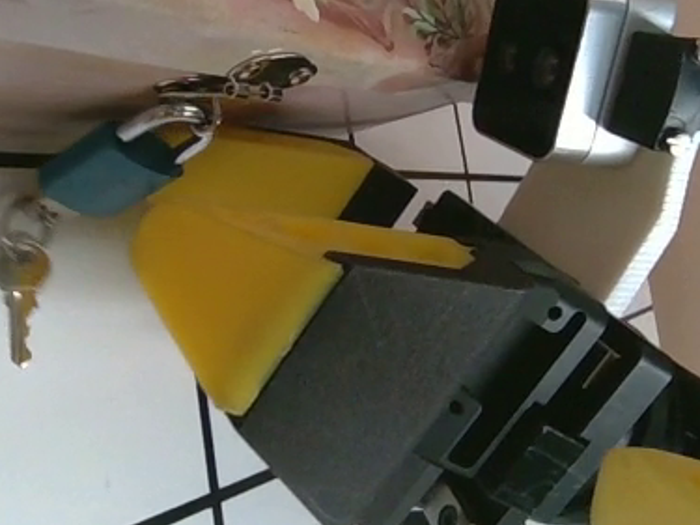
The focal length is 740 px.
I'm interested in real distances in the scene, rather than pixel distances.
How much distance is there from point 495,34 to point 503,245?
5.4cm

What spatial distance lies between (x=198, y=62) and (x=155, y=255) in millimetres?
37

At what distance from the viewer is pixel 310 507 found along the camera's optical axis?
0.466ft

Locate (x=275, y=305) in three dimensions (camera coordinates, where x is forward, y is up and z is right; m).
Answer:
(0.127, -0.007, -0.013)

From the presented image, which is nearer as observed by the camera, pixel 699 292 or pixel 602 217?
pixel 602 217

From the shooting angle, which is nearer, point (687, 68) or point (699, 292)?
point (687, 68)

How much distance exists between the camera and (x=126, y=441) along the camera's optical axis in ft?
0.643

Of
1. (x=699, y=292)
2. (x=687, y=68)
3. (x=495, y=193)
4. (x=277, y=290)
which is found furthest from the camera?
(x=699, y=292)

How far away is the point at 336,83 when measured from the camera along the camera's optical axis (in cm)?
16.8

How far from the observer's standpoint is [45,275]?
18.1cm

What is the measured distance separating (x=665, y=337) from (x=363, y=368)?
58.8 centimetres

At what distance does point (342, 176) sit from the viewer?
0.199 m

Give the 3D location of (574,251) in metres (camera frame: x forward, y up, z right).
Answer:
(0.184, 0.003, 0.053)

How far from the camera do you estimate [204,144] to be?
0.587 feet

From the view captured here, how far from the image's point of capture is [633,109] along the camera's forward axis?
6.57 inches

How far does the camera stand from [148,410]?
0.204 meters

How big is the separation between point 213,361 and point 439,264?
46 mm
